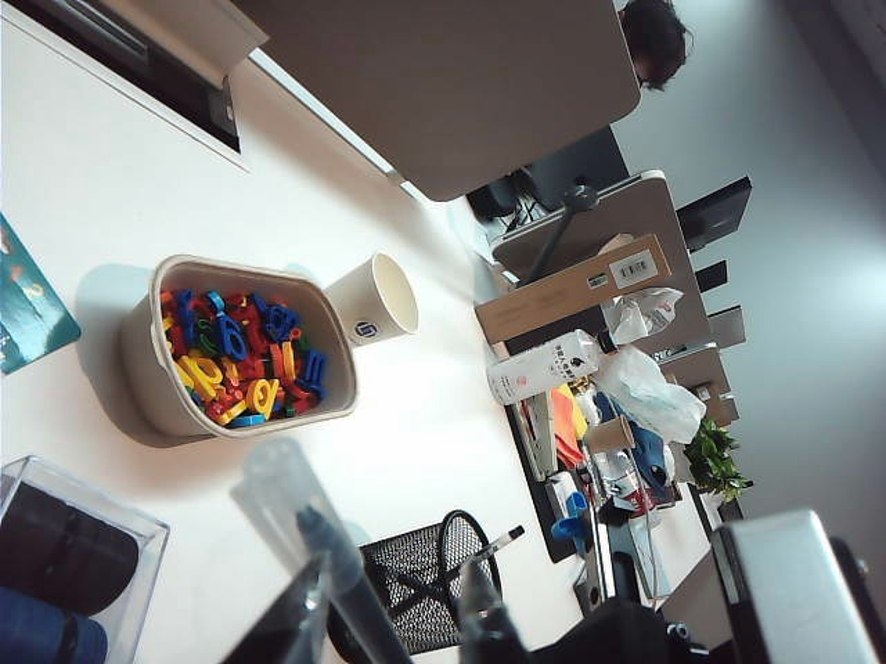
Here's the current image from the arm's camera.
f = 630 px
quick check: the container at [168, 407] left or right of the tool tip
left
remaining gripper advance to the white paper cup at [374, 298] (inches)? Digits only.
15.2
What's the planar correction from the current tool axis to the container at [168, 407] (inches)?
left: 5.8, then down: 4.7
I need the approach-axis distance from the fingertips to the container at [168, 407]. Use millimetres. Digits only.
212
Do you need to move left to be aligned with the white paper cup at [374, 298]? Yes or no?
Yes.
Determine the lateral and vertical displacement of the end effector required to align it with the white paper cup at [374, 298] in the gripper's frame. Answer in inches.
left: 2.3, then down: 5.4
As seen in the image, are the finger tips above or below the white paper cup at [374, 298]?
Below.
